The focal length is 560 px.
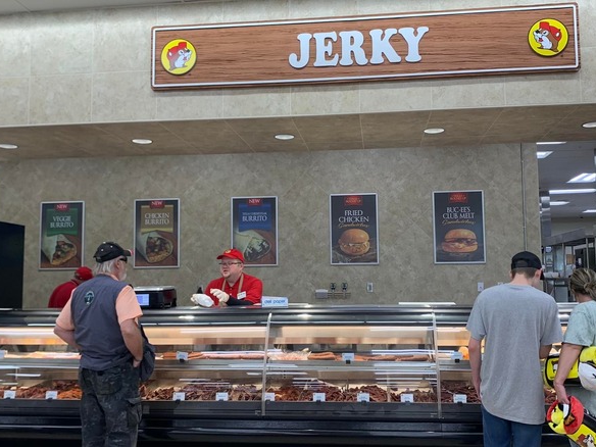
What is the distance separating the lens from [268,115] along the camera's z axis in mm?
4967

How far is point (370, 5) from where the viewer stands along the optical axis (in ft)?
16.3

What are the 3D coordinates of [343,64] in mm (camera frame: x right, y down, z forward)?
(396, -1379, 4859)

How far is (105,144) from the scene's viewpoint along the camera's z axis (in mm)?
6033

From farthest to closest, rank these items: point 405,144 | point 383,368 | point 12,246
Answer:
point 405,144 > point 12,246 > point 383,368

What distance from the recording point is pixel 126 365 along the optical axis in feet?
10.4

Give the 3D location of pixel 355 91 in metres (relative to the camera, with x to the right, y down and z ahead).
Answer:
(0.50, -1.15, 4.86)

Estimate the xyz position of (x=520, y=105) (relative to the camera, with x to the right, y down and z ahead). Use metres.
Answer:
(1.88, -0.99, 4.65)

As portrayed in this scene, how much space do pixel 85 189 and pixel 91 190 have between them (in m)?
0.08

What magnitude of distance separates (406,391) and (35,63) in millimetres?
4418

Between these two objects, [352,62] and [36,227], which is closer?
[352,62]

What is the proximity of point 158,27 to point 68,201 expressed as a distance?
2.74 m

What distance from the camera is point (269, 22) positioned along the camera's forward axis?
198 inches

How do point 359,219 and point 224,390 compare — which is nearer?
point 224,390

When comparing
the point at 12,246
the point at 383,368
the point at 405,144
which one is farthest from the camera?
the point at 405,144

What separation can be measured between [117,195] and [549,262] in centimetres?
1061

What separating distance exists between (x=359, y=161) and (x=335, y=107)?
1620mm

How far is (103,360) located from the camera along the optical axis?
3.14 metres

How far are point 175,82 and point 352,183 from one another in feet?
7.68

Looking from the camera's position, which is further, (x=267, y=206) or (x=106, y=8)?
(x=267, y=206)

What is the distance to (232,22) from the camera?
5.08 metres

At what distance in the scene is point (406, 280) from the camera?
6.26 m

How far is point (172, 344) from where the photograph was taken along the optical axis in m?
3.91
